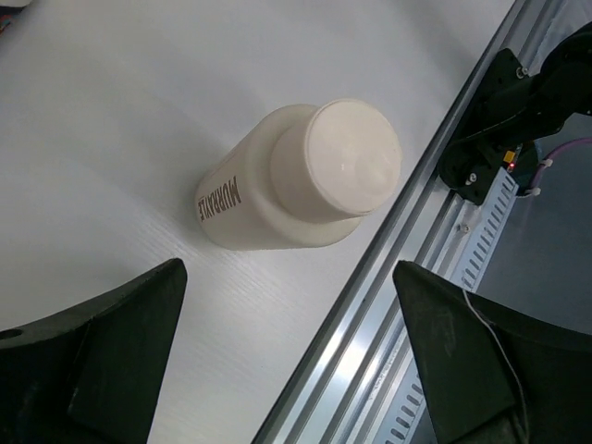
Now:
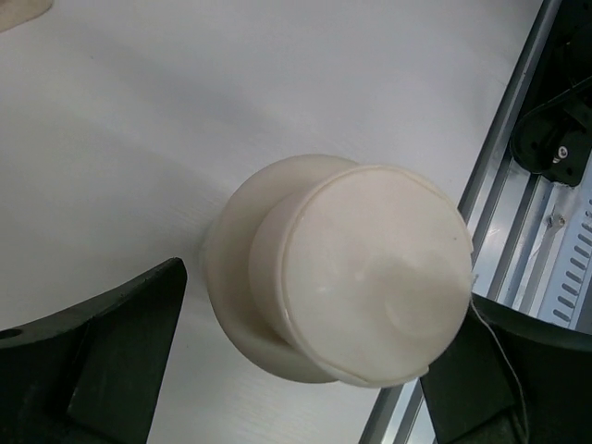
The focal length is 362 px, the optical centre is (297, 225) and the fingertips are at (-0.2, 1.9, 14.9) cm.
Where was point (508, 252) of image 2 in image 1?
[426, 244]
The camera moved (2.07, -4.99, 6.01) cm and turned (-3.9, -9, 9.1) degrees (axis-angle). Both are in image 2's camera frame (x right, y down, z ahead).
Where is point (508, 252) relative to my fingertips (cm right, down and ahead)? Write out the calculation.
Match in image 1: (426, 244)
Lens distortion: small
Without the rotation = (426, 244) rotated by (3.9, 9, -9.1) degrees = (494, 193)
Parallax in y = 193 − 252 = -59 px
Pixels from centre = 193 − 225 = -32 px
Depth = (focal length × move down − pixels from centre × move ahead) ÷ parallax = (362 × (-4.99) − (-32) × 6.01) ÷ (-59) = (-1806.38 − (-192.32)) ÷ (-59) = -1614.06 ÷ (-59) = 27.4 cm
Right of the camera ≈ 16.1 cm
Down from the camera ≈ 2.1 cm
From the fingertips = (right, down, depth) − fingertips = (16.1, 2.1, 27.4) − (-0.2, 1.9, 14.9) = (16.3, 0.2, 12.5) cm
If I closed now, would that point be between the fingertips? no
